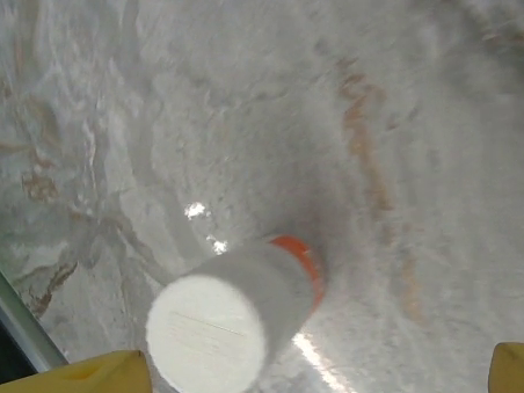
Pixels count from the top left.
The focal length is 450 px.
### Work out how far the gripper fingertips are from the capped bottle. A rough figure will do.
about 5 centimeters

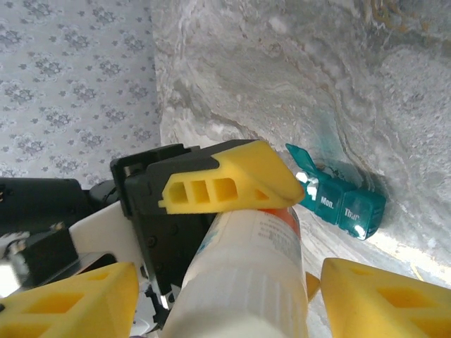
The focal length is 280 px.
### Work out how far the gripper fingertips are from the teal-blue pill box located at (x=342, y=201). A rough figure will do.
about 19 centimeters

